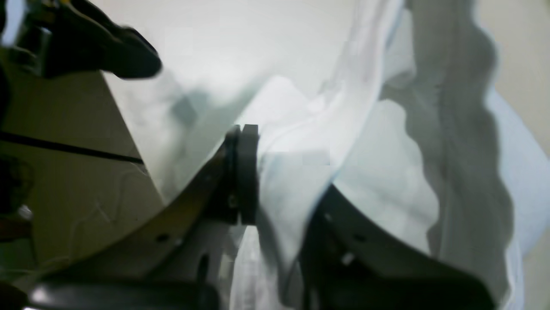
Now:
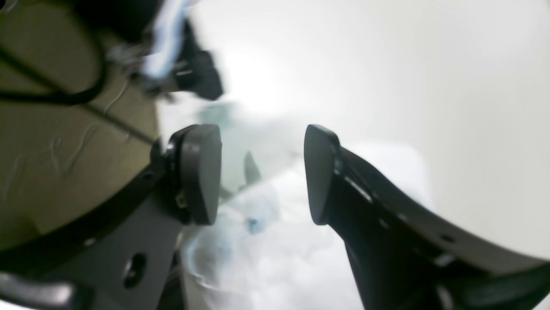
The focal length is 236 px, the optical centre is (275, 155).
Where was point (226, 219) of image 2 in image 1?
hidden
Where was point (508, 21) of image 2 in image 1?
out of view
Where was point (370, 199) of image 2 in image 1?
on the gripper
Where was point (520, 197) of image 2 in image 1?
[518, 31]
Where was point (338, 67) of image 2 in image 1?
out of view
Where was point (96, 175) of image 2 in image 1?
[139, 214]
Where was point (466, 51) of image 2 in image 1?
out of view
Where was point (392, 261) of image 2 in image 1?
on the gripper
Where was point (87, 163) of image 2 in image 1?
[128, 208]
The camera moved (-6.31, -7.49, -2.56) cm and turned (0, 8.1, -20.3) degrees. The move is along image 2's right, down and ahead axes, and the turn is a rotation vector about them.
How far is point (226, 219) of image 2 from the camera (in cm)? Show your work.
In image 1: hidden, so can't triangulate
Depth ≈ 27.4 cm
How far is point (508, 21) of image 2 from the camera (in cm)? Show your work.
In image 1: out of view, so can't triangulate
Depth ≈ 27.4 cm
